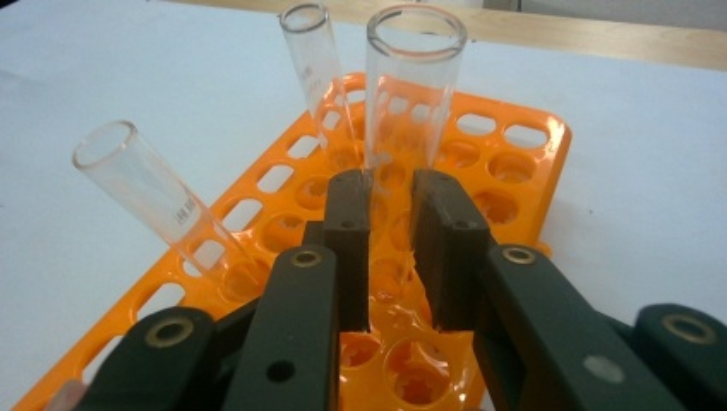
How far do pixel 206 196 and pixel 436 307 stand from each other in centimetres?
18.7

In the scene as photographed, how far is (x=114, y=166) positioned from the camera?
0.081 m

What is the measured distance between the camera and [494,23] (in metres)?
0.363

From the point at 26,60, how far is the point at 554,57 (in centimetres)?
50.3

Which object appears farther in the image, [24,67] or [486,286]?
[24,67]

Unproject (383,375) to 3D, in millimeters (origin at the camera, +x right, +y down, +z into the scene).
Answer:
(6, 50, 109)

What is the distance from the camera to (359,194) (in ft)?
0.308

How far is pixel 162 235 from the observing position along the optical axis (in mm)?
102

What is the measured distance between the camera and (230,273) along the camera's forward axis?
0.130m

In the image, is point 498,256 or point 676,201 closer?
point 498,256

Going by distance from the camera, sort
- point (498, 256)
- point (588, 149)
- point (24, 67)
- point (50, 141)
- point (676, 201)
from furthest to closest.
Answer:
point (24, 67) → point (50, 141) → point (588, 149) → point (676, 201) → point (498, 256)

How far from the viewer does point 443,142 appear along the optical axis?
0.169 meters

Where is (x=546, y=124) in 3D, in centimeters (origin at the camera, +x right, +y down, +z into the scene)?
(8.4, -3.8, 16.9)

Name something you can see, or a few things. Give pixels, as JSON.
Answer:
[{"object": "clear glass test tube", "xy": [412, 103]}]

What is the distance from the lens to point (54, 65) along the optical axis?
36.6 cm

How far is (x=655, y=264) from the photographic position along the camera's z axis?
0.170 meters

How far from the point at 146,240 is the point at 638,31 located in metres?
0.420

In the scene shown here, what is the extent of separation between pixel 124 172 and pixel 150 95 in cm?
27.7
